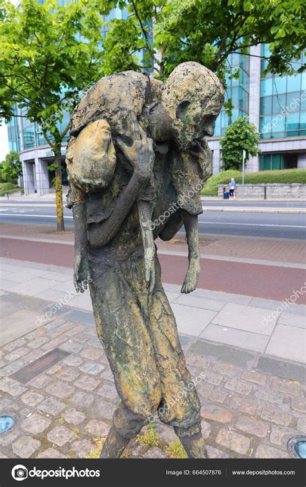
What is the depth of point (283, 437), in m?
3.137
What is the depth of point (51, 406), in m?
3.602
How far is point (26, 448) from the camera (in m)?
3.072
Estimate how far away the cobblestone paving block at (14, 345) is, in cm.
487.1
